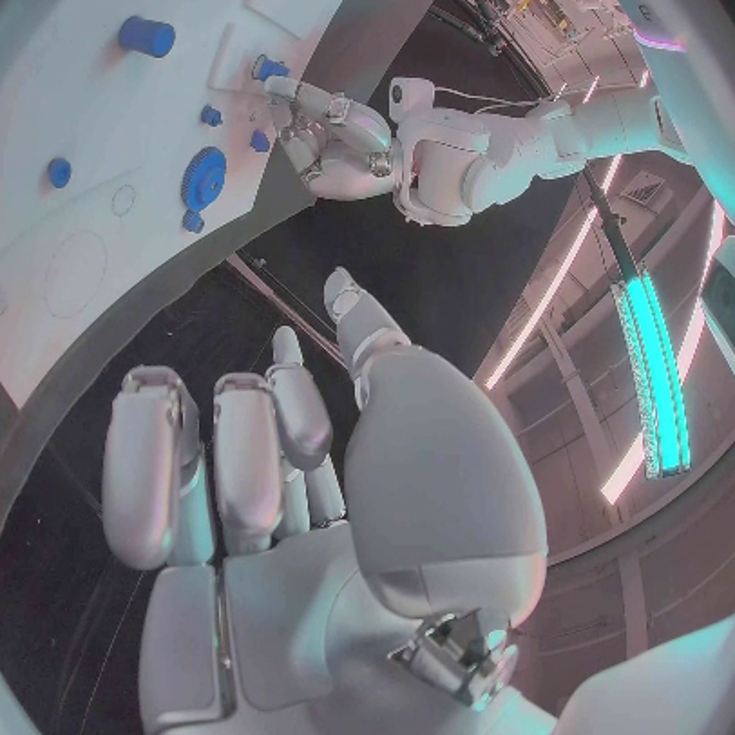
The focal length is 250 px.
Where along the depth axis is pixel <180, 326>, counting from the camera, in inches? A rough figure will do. 28
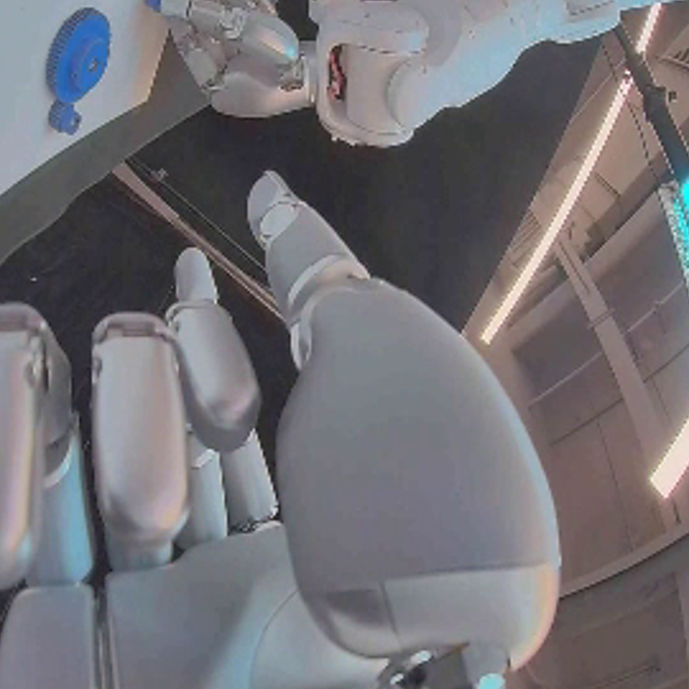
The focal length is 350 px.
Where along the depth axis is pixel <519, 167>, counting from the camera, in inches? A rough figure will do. 47
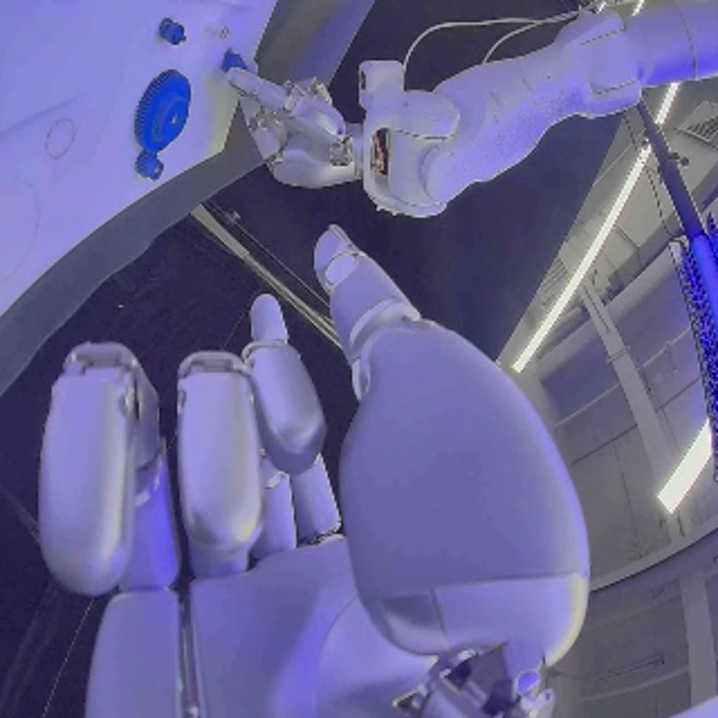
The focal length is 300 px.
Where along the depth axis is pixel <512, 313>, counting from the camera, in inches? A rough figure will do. 49
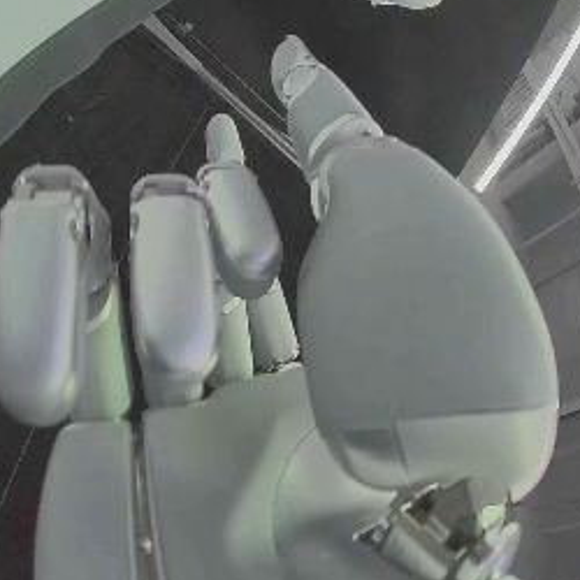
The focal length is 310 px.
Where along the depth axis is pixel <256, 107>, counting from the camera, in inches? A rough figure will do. 39
